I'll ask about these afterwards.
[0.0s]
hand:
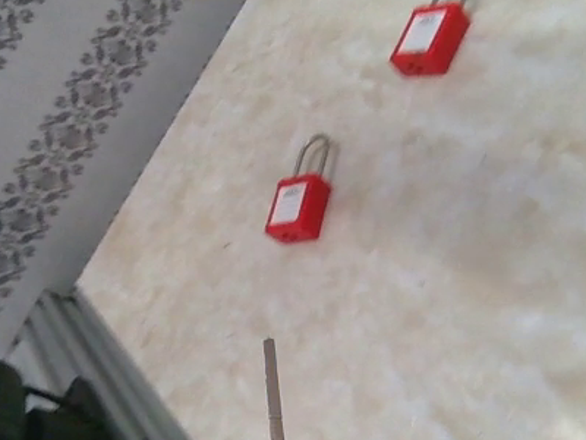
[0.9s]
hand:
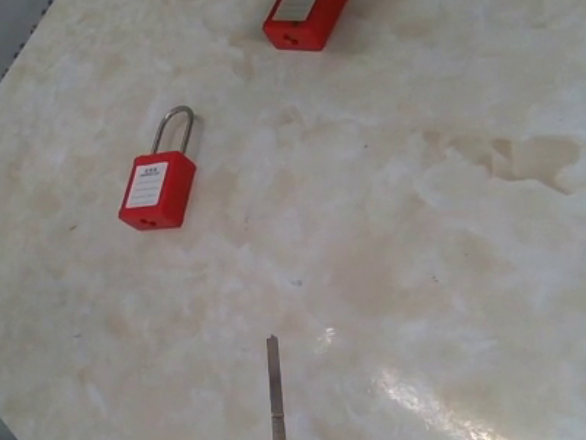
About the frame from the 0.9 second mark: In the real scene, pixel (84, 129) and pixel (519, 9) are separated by 0.325 meters, point to point.
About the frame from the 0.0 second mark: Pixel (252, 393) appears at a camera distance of 0.382 meters.
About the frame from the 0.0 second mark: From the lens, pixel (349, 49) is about 0.499 meters away.
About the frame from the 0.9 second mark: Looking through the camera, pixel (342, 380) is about 0.267 meters away.
